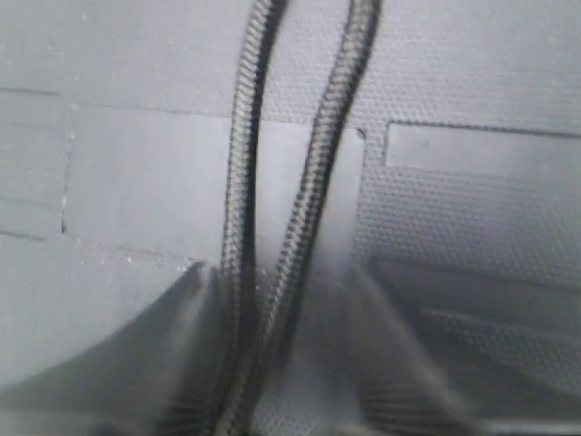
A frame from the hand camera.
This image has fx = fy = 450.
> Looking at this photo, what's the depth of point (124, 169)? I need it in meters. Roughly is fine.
It's roughly 0.15 m from the lens.
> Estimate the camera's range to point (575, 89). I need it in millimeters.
Depth: 110 mm.
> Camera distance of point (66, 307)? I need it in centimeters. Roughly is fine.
15 cm.
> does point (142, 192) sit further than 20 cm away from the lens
nope
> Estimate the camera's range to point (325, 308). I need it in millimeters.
Maybe 129 mm.
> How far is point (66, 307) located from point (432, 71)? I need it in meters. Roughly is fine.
That's roughly 0.14 m.
